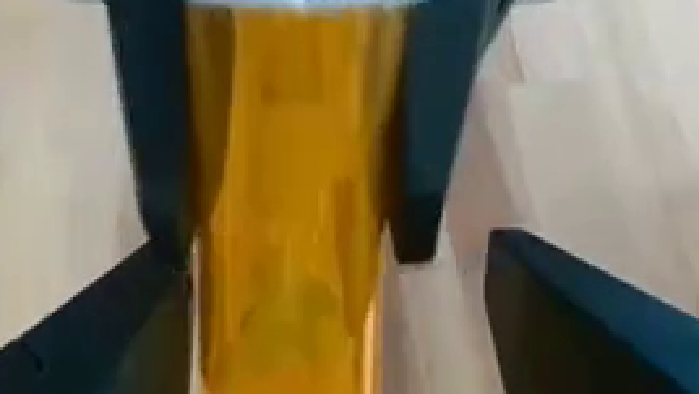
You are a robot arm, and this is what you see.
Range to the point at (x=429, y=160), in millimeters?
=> It's roughly 96 mm from the lens.
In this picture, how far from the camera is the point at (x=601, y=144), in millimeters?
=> Estimated at 421 mm.
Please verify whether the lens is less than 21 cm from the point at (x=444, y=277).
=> no
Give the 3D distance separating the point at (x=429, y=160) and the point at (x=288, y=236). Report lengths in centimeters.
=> approx 1.8 cm
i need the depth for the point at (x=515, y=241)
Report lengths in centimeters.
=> 10.4 cm, roughly.
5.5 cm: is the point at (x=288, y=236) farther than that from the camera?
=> yes
